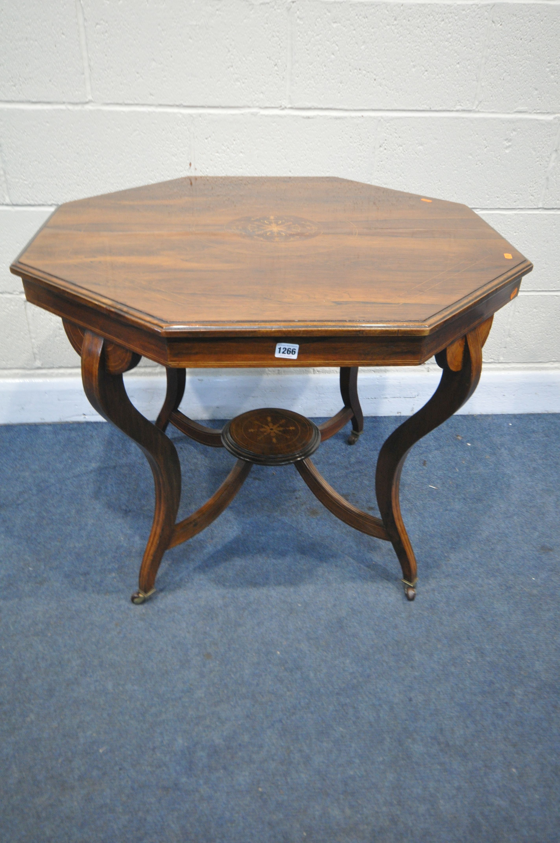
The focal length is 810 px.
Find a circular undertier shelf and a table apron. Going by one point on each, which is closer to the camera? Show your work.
Circular undertier shelf: pixel (271, 437), depth ≈ 181.9 cm
Table apron: pixel (266, 345), depth ≈ 127.1 cm
Depths: 127.1 < 181.9
Closer to the camera: table apron
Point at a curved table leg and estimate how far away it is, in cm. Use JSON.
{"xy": [413, 432], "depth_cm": 157.8}
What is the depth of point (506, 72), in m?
1.927
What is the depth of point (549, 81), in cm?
194.4
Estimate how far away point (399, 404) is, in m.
2.358
